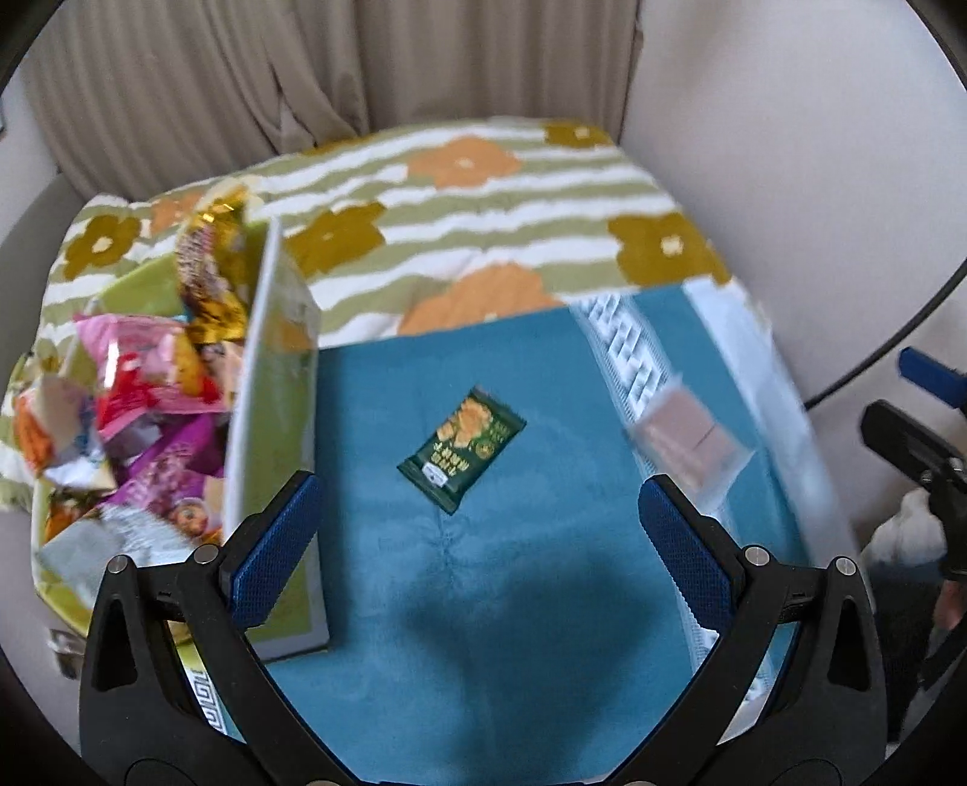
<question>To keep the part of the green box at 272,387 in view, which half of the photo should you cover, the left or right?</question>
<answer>right</answer>
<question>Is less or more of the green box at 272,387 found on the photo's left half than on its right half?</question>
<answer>more</answer>
